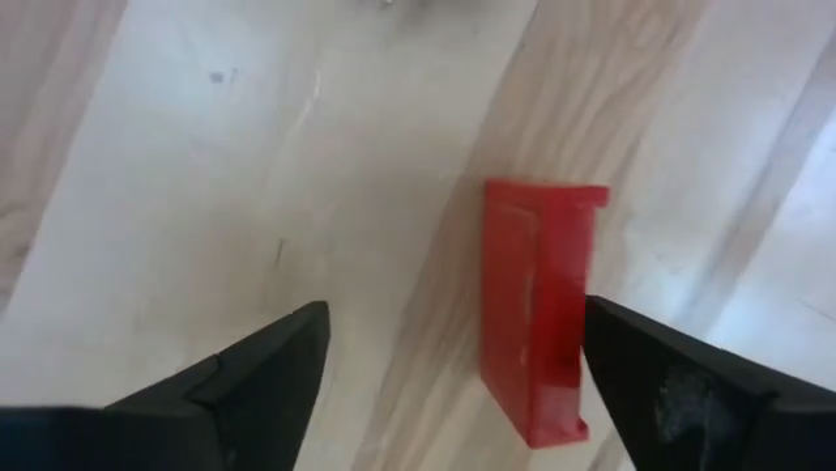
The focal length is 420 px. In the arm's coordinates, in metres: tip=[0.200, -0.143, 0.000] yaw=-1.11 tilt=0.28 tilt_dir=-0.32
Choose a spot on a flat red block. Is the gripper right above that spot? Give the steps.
Flat red block: pixel (542, 308)
Spot straight below the gripper: (445, 296)
Gap right in the picture ≈ 0.013 m
Gap up in the picture ≈ 0.007 m (measured parallel to the ground, though from here the point appears below the landing spot)
Picture right, in the arm's axes = (cos(yaw), sin(yaw)) = (cos(-1.11), sin(-1.11)) = (0.445, -0.896)
Picture up, in the arm's axes = (-sin(yaw), cos(yaw)) = (0.896, 0.445)
Move = gap right × picture right + gap up × picture up = 0.013 × (0.445, -0.896) + 0.007 × (0.896, 0.445) = (0.012, -0.009) m
Goal = tip + move = (0.200, -0.143) + (0.012, -0.009) = (0.212, -0.152) m
Length of the move = √(0.012² + (-0.009)²) = 0.015 m
Lined up (within 0.02 m)? 0.015 < 0.02, so yes
